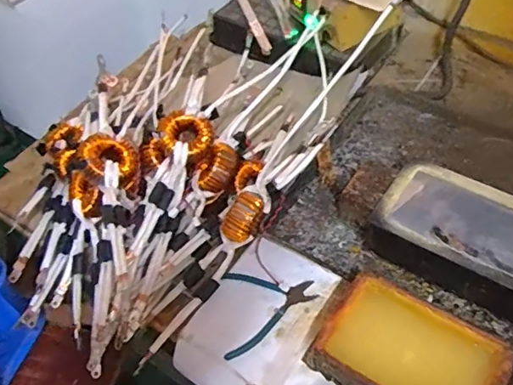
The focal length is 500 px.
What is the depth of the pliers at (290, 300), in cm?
68.0
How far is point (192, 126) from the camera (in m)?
0.725
